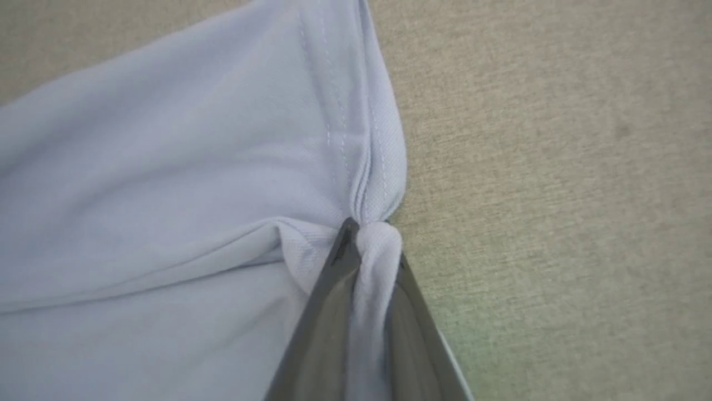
**Range to the spot at column 341, row 53? Use a full sentence.**
The range from the camera to the spot at column 341, row 53 is 10.3 cm.

**distance camera the spot at column 601, row 296
Use a full sentence.**
The camera is separated from the spot at column 601, row 296 by 9.6 cm.

**Need depth of the spot at column 80, row 333 from the camera. Use a full sentence.**
In camera coordinates, the spot at column 80, row 333 has a depth of 10.4 cm.

**Please tell me the depth of the spot at column 120, row 173 as seen from the camera. Use a full sentence.**
The depth of the spot at column 120, row 173 is 10.6 cm.

**At what distance from the camera does the spot at column 390, row 150 appear? Use a full sentence.**
The camera is separated from the spot at column 390, row 150 by 9.6 cm.

**How far is the spot at column 341, row 53 away from the spot at column 159, row 192? Use a full sentence.**
A string stretched from the spot at column 341, row 53 to the spot at column 159, row 192 would measure 9.0 cm.

